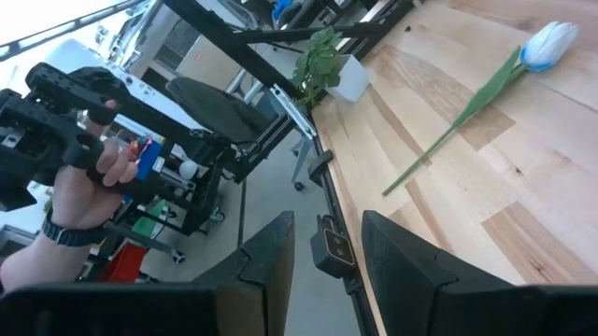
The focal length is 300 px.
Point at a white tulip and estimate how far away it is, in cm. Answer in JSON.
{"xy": [547, 46], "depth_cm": 30.4}
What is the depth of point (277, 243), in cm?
7.8
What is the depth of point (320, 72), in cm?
51.4
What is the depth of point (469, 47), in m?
0.426
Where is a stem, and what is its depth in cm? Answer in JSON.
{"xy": [422, 158], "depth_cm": 38.5}
